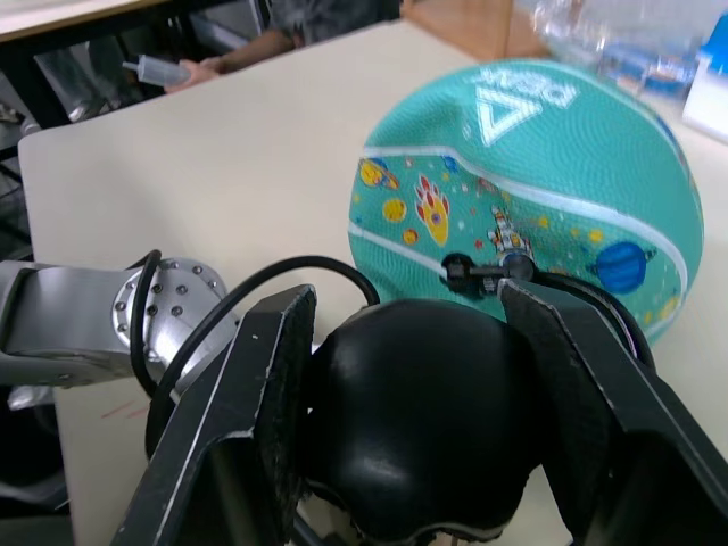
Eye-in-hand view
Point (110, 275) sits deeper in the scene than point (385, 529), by 6.5 inches.
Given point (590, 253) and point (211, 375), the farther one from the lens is point (590, 253).
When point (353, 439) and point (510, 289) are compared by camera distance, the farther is point (510, 289).
